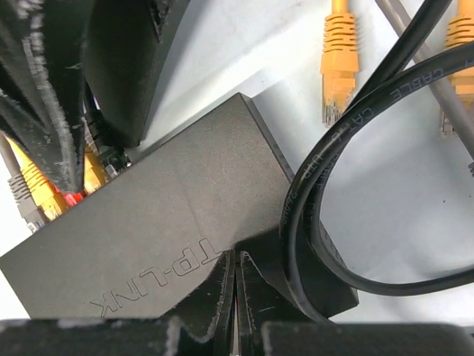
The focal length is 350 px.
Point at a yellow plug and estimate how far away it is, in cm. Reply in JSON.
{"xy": [339, 63], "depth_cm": 13.5}
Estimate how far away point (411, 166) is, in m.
0.143
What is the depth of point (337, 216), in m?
0.155
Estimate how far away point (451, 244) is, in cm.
14.4
